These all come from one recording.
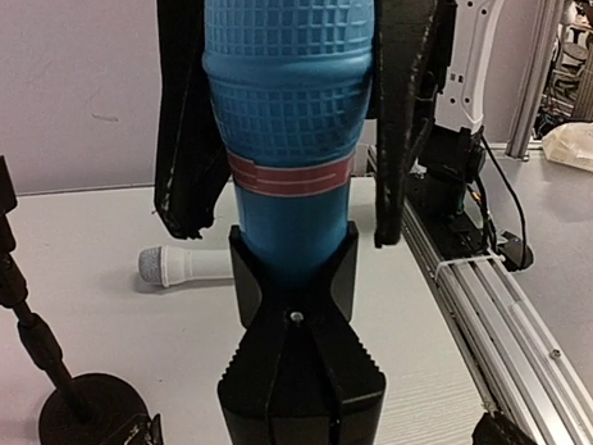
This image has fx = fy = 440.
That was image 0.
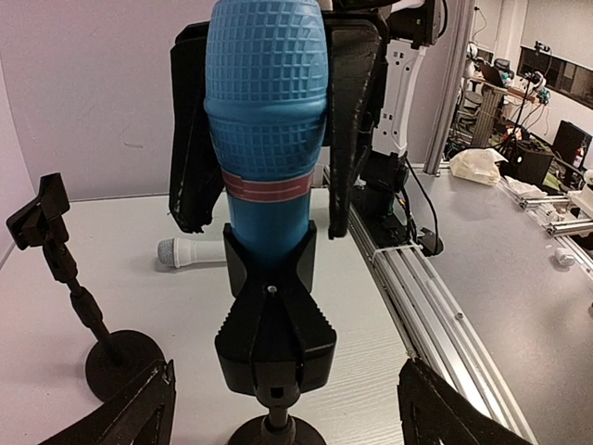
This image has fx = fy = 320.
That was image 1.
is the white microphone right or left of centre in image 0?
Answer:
left
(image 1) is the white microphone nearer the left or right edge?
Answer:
left
